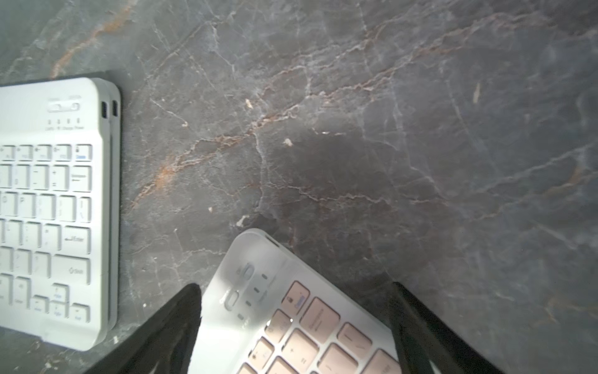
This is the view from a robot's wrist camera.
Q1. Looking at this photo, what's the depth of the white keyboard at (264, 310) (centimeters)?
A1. Roughly 11.2 centimeters.

